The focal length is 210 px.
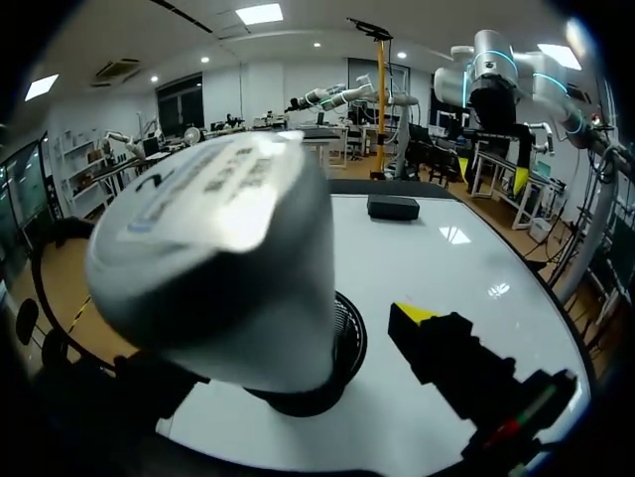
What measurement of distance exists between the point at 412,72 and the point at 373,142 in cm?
243.4

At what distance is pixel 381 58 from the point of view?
1025mm

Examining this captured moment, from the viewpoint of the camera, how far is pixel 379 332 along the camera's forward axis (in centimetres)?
20.6

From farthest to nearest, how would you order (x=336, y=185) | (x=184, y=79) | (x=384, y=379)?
(x=184, y=79), (x=336, y=185), (x=384, y=379)

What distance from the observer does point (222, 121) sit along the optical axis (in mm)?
3949

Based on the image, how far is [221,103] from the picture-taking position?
155.00 inches

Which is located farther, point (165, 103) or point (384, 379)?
point (165, 103)

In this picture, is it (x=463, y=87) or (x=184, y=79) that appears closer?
(x=463, y=87)

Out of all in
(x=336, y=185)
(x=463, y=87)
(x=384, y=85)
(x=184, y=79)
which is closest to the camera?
(x=463, y=87)

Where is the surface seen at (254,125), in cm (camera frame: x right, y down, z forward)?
(-120.0, -203.4, 356.3)

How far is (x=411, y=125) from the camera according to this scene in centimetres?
233.0

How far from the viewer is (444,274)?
0.915ft

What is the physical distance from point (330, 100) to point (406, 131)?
38.95 inches

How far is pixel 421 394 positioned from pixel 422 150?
2.729 meters

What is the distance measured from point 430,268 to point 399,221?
0.153m

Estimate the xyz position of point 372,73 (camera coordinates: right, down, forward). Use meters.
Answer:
(1.268, -3.604, 3.668)

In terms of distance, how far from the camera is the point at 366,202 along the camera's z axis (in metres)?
0.500

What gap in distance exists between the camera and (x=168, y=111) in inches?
147.87

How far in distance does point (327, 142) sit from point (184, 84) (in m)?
4.890

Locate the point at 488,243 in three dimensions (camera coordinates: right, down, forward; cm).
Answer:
(37.4, 2.7, 34.4)

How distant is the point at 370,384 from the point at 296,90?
500.2 centimetres

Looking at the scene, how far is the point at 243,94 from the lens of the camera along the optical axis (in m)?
3.878

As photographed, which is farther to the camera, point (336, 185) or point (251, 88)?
point (251, 88)
